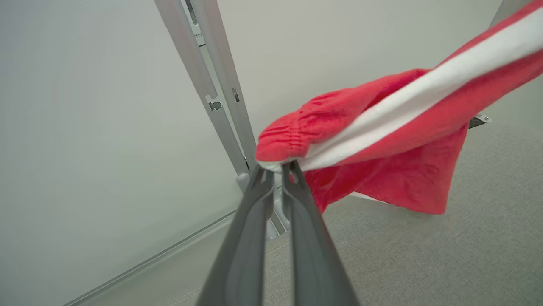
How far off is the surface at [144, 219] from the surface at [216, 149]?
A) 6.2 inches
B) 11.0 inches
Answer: B)
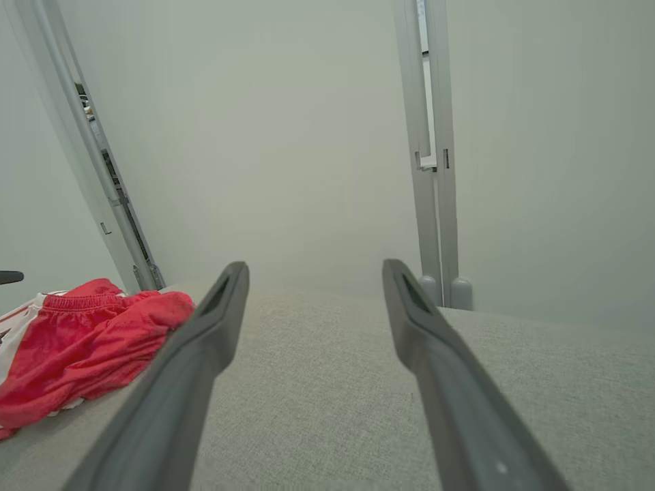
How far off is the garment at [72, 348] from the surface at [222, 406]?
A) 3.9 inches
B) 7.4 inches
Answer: B)
